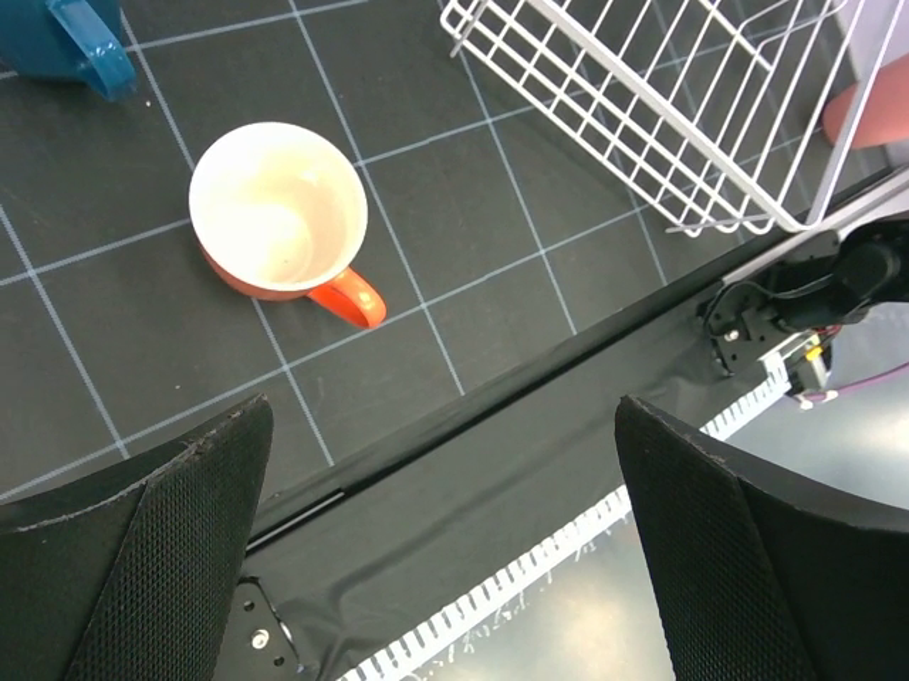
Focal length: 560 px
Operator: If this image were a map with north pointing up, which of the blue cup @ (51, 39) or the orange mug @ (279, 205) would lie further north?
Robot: the blue cup
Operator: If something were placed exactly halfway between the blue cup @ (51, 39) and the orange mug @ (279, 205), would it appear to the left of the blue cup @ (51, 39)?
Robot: no
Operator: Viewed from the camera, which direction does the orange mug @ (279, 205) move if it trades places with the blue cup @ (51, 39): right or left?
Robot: left
